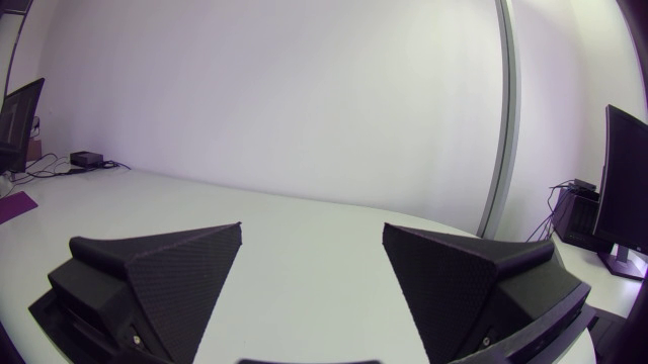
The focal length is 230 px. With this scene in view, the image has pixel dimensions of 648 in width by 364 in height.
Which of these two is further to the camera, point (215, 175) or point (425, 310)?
point (215, 175)

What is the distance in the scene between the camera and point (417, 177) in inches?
30.93

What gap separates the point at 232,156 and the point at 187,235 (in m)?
0.777

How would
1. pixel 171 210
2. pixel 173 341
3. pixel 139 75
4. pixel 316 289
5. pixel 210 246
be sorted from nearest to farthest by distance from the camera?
pixel 173 341 → pixel 210 246 → pixel 316 289 → pixel 171 210 → pixel 139 75

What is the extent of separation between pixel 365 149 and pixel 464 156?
1.337 feet

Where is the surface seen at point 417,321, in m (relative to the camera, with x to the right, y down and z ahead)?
(0.041, 0.061, 0.072)

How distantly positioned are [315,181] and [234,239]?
0.706 metres

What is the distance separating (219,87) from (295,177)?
1.427ft

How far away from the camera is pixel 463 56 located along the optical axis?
2.241ft

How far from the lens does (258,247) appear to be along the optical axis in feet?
1.447

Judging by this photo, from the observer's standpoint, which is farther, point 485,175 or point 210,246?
point 485,175

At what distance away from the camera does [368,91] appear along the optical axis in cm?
73.7

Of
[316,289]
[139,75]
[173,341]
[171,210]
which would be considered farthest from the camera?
[139,75]

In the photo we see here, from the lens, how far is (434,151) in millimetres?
764

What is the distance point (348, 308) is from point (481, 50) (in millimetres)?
1016

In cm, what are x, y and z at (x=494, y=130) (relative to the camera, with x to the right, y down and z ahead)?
(73.9, -16.3, 73.2)

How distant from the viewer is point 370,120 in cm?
75.6

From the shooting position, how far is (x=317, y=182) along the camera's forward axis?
0.806m

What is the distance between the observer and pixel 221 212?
1.897ft

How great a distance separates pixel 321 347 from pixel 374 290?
0.153 meters

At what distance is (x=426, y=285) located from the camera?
69 mm

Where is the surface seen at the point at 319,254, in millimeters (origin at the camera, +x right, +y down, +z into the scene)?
(8, 171, 448)

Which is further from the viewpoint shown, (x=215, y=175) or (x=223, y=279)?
(x=215, y=175)
